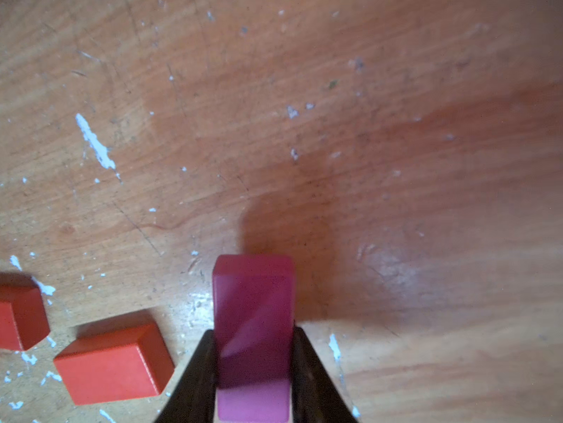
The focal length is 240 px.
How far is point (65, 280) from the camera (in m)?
0.13
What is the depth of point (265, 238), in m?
0.10
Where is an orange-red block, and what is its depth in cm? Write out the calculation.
Pixel: (113, 362)
Edges: (62, 379), (170, 355)
Span in pixels = √((170 − 62)² + (379 − 355)²) = 111 px
True span ≈ 5.9 cm
Distance = focal length × true span / span in pixels = 240 × 5.9 / 111 = 12.8 cm
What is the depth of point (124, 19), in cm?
9.8
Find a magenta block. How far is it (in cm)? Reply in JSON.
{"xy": [253, 288], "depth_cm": 8.1}
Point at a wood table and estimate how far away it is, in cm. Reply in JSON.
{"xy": [435, 146], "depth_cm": 8.3}
